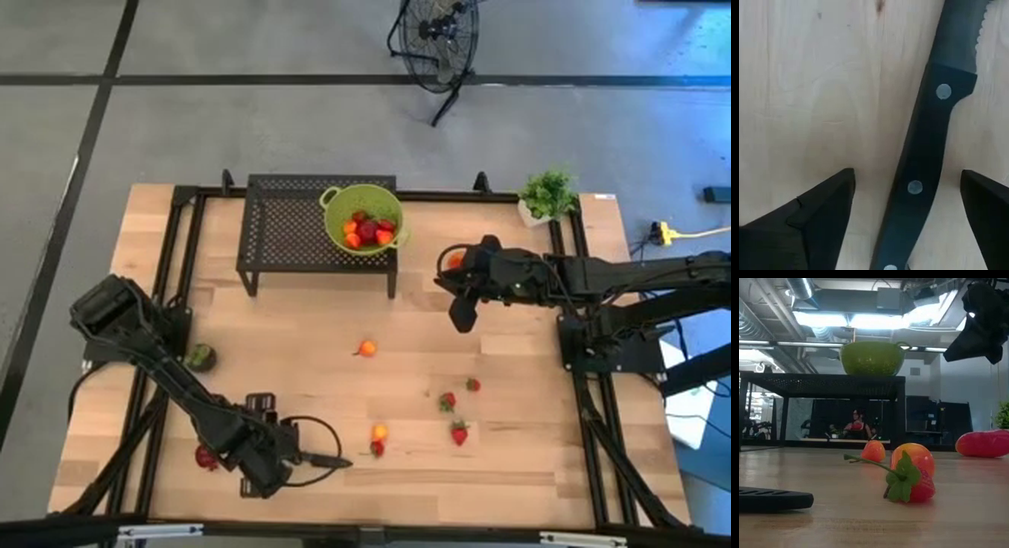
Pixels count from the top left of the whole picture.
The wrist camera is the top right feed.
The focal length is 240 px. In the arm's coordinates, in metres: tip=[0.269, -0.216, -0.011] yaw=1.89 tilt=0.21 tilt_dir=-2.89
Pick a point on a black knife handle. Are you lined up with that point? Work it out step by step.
Black knife handle: pixel (918, 180)
Spot straight below the gripper: (906, 179)
Error right in the picture ≈ 0.004 m
Error up in the picture ≈ 0.003 m
Picture right, in the arm's axes = (cos(yaw), sin(yaw)) = (cos(1.89), sin(1.89)) = (-0.314, 0.949)
Picture up, in the arm's axes = (-sin(yaw), cos(yaw)) = (-0.949, -0.314)
Move = error right * picture right + error up * picture up = 0.004 * (-0.314, 0.949) + 0.003 * (-0.949, -0.314) = (-0.004, 0.003) m
Goal = tip + move = (0.269, -0.216) + (-0.004, 0.003) = (0.265, -0.213) m
Length of the move = sqrt((-0.004)^2 + 0.003^2) = 0.005 m
Lined up (within 0.02 m)? 0.005 < 0.02, so yes
